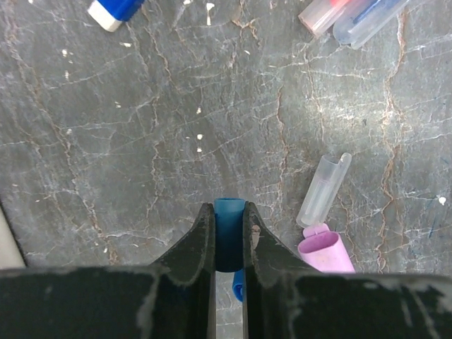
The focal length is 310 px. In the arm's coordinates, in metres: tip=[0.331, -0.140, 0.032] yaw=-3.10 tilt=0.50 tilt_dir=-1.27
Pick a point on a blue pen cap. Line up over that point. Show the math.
Blue pen cap: at (230, 238)
Spot straight below the gripper: (236, 188)
Gap right in the picture ≈ 0.005 m
Gap up in the picture ≈ 0.007 m, ignoring height (the point only appears below the landing spot because of the viewpoint)
Picture right, in the arm's axes = (cos(yaw), sin(yaw)) = (cos(-3.10), sin(-3.10)) = (-0.999, -0.042)
Picture up, in the arm's axes = (-sin(yaw), cos(yaw)) = (0.042, -0.999)
Move = gap right × picture right + gap up × picture up = 0.005 × (-0.999, -0.042) + 0.007 × (0.042, -0.999) = (-0.005, -0.007) m
Goal = tip + move = (0.331, -0.140) + (-0.005, -0.007) = (0.326, -0.147) m
Distance to move = √((-0.005)² + (-0.007)²) = 0.009 m
Lined up before moving (within 0.02 m)? 0.009 < 0.02, so yes
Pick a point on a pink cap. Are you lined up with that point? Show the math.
Pink cap: at (327, 252)
Spot straight below the gripper: (236, 188)
Gap right in the picture ≈ 0.050 m
Gap up in the picture ≈ -0.027 m
Picture right, in the arm's axes = (cos(yaw), sin(yaw)) = (cos(-3.10), sin(-3.10)) = (-0.999, -0.042)
Picture up, in the arm's axes = (-sin(yaw), cos(yaw)) = (0.042, -0.999)
Move = gap right × picture right + gap up × picture up = 0.050 × (-0.999, -0.042) + (-0.027) × (0.042, -0.999) = (-0.051, 0.025) m
Goal = tip + move = (0.331, -0.140) + (-0.051, 0.025) = (0.280, -0.115) m
Distance to move = √((-0.051)² + 0.025²) = 0.057 m
Lined up (within 0.02 m)? 0.057 ≥ 0.02, so no
